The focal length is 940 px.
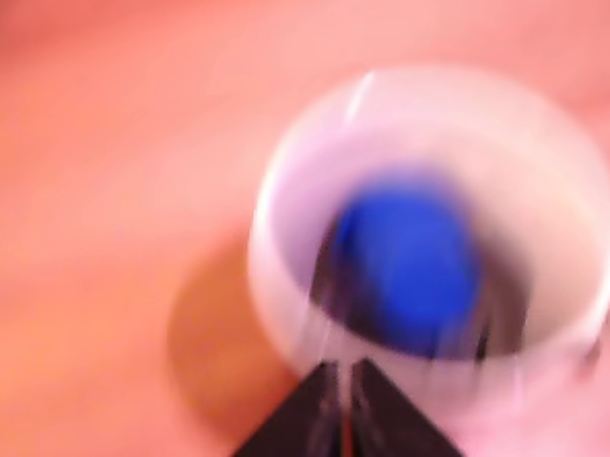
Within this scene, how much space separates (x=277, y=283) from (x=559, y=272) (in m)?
0.070

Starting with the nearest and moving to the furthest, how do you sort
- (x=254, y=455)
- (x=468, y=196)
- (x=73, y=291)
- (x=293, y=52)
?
(x=254, y=455), (x=468, y=196), (x=73, y=291), (x=293, y=52)

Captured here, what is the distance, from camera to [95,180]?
1.013 feet

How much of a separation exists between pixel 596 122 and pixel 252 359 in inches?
5.65

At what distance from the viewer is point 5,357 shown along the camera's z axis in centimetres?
27.9

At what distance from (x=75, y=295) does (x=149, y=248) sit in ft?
0.088

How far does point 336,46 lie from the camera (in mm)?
337

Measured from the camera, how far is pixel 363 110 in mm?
231

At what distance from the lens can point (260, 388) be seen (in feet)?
0.902

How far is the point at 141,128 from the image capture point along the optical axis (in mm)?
319

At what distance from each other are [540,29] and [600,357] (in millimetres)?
126

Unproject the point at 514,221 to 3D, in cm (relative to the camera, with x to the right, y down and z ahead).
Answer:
(5.4, -0.2, 24.5)

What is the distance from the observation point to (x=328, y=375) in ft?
0.414

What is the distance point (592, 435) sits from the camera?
0.881ft

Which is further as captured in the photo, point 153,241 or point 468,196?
point 153,241

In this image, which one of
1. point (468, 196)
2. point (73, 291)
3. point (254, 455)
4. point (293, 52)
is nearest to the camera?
point (254, 455)

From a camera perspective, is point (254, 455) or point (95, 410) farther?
point (95, 410)

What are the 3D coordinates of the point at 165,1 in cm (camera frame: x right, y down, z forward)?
(-5.2, -8.6, 34.7)

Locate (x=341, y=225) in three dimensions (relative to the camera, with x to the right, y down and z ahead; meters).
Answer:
(0.010, -0.001, 0.256)

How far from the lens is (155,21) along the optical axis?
0.342 meters

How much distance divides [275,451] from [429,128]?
147 millimetres

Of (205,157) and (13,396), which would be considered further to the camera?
(205,157)
